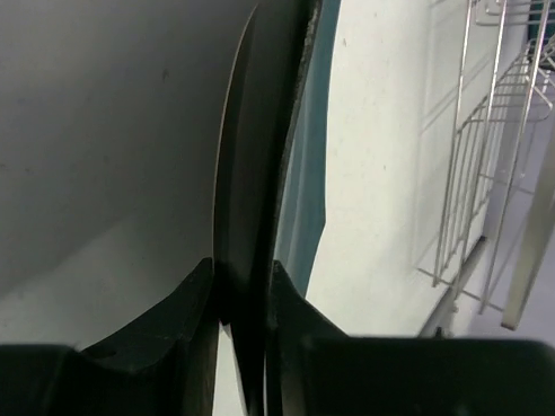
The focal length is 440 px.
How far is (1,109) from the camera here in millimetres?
116

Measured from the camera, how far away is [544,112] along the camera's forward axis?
2.315ft

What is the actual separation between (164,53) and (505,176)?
0.75 m

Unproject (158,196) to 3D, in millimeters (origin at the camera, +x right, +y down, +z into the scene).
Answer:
(-47, -4, 172)

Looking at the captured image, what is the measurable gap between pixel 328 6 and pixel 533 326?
0.89 meters

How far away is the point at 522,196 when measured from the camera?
0.79 meters

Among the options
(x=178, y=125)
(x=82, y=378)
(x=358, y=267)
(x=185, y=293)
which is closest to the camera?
(x=82, y=378)

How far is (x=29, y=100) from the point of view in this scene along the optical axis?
122 millimetres

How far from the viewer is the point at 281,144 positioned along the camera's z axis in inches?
3.80

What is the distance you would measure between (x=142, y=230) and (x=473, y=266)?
77.6 cm

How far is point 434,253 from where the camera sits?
59.0 cm

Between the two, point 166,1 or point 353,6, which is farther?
point 353,6

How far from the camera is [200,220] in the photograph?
196 millimetres

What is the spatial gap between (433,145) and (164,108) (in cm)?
35.1

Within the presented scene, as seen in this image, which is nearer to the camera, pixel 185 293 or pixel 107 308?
pixel 185 293

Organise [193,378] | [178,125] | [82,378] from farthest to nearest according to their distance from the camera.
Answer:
1. [178,125]
2. [193,378]
3. [82,378]

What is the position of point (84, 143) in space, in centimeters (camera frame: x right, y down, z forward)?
(-6.2, -2.1, 13.9)

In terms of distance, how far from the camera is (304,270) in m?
0.29

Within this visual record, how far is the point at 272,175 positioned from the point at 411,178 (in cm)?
34.6

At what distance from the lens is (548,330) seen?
0.88m

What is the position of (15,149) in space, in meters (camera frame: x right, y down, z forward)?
(-0.075, -0.017, 0.122)

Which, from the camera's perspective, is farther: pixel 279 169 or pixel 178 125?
pixel 178 125

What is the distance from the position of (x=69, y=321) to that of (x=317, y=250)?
0.594 feet
